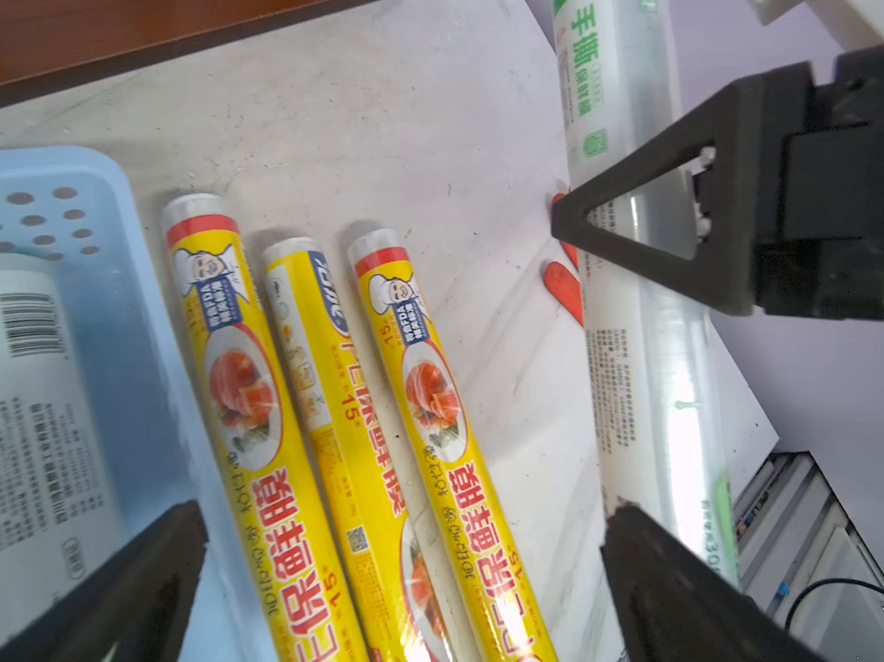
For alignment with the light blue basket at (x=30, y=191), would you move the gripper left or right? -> left
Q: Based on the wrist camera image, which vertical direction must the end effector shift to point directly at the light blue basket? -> up
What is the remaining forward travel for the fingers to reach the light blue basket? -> roughly 107 millimeters
